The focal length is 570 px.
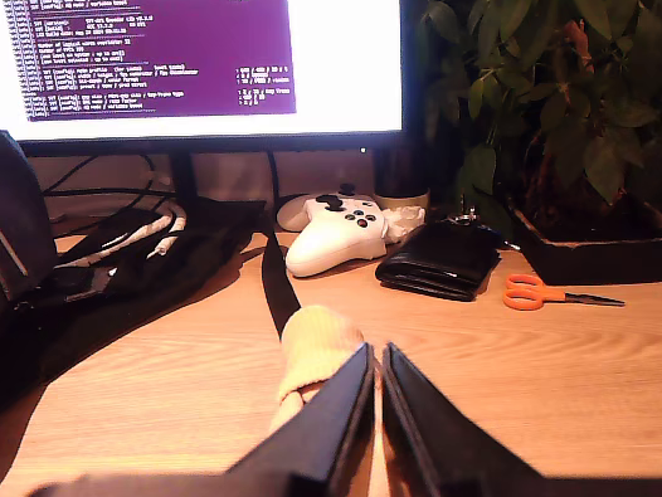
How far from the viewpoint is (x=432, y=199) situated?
23.66 inches

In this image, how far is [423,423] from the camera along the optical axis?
9.1cm

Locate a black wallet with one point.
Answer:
(441, 266)

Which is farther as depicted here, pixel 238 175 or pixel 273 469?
pixel 238 175

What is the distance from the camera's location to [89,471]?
32.9cm

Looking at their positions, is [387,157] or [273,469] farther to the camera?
[387,157]

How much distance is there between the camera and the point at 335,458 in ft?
0.271

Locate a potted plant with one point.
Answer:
[560, 100]

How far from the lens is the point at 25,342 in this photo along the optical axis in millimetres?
426

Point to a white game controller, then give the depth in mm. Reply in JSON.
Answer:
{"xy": [335, 234], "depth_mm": 522}

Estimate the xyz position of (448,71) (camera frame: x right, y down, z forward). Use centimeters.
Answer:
(11.2, -16.9, 53.4)

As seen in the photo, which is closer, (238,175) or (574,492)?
(574,492)

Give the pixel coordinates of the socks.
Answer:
(317, 346)

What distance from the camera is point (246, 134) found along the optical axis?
56.5 centimetres

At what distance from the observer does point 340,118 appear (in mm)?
547

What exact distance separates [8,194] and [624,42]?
18.01 inches

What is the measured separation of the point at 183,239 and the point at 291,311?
5.91 inches

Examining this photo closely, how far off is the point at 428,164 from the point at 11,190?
36.7 centimetres

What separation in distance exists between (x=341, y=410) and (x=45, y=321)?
416mm

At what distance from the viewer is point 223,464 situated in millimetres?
327

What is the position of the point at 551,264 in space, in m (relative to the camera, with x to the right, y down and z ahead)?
(0.183, 0.014, 0.462)
